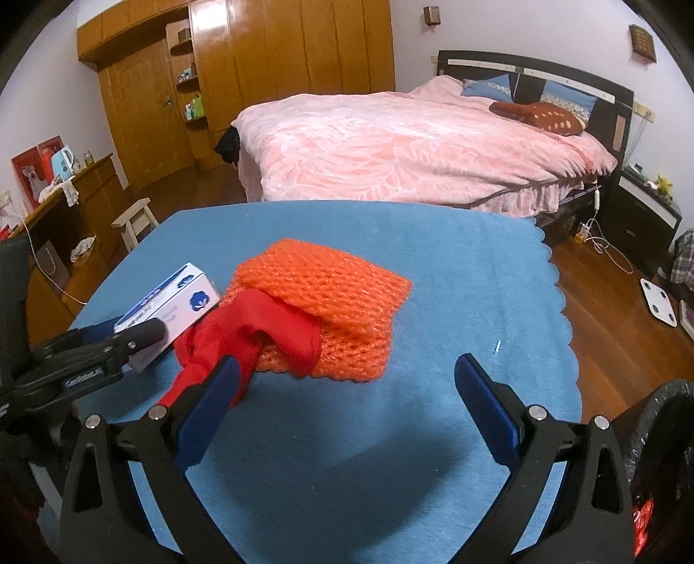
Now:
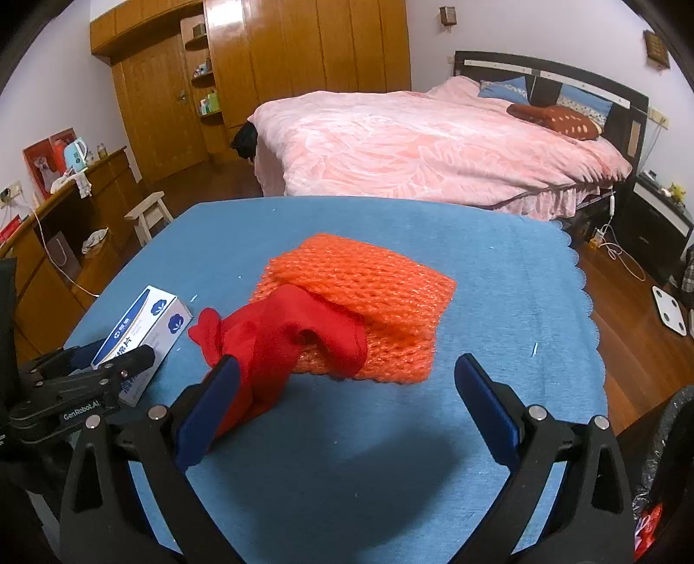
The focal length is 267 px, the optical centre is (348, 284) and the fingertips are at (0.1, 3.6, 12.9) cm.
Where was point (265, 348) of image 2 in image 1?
[227, 348]
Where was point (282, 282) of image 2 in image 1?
[247, 287]
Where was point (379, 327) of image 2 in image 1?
[334, 327]
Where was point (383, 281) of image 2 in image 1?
[335, 283]
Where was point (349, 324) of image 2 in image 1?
[306, 325]
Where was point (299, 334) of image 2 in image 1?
[253, 335]
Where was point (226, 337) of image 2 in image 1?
[196, 339]
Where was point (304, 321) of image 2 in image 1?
[258, 323]
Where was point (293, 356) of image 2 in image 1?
[254, 356]
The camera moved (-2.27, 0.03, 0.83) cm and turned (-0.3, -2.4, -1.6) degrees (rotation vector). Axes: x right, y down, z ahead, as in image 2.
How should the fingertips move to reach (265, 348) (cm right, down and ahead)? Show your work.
Match in image 1: (227, 348)
Lens distortion: too large to triangulate
Depth by eye ≈ 14.3 cm
Right of the camera ≈ -4.7 cm
Down from the camera ≈ 3.6 cm
From the fingertips = (right, down, depth) - fingertips = (-4.7, 3.6, 14.3) - (0.1, 3.6, 12.9) = (-4.8, 0.0, 1.4) cm
Would the fingertips close on that exact spot? maybe
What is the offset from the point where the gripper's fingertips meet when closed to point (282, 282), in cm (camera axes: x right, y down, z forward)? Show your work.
Match in image 1: (247, 287)
Lens distortion: too large to triangulate
Depth by eye ≈ 19.8 cm
Right of the camera = (x - centre x) * depth / focal length = (282 - 348) * 19.8 / 267 = -4.9 cm
Down from the camera = (y - centre y) * depth / focal length = (282 - 284) * 19.8 / 267 = -0.1 cm
From the fingertips = (right, down, depth) - fingertips = (-4.9, -0.1, 19.8) - (0.1, 3.6, 12.9) = (-5.0, -3.7, 6.9) cm
Would the fingertips close on that exact spot? no
